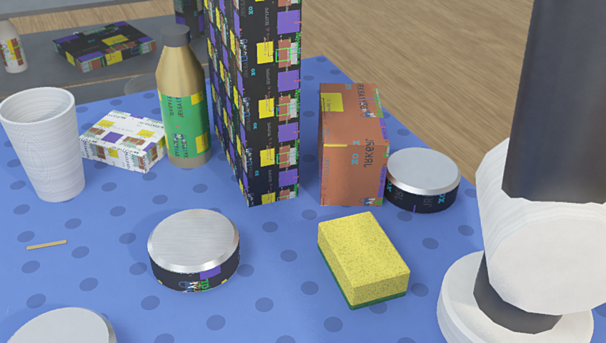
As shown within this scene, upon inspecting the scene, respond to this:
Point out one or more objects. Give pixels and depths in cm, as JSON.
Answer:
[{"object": "cup", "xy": [46, 140], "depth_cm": 56.9}, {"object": "can", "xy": [194, 251], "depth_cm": 52.1}, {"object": "sponge", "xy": [362, 260], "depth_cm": 51.7}, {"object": "bottle", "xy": [183, 100], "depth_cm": 62.2}]

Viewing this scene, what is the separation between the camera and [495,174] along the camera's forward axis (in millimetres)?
434

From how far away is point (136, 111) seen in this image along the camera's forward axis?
777 millimetres

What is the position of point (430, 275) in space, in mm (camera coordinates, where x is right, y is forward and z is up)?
(123, 550, -100)

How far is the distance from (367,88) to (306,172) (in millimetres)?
122

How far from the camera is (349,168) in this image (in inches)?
23.46

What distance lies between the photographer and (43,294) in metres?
0.523

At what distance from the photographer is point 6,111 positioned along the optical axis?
58.6 cm

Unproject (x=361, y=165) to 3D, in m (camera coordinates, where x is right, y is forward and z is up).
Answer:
(0.061, 0.594, 0.006)

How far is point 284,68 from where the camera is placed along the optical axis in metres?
0.536

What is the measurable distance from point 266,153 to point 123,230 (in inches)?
6.63

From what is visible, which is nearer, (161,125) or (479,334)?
(479,334)

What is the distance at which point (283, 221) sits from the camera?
1.989ft

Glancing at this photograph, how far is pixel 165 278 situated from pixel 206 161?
19.9cm

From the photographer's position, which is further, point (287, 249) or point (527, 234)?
point (287, 249)

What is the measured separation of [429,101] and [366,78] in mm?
347

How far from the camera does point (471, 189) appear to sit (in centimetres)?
65.6

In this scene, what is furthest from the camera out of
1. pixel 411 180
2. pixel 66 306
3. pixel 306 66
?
pixel 306 66
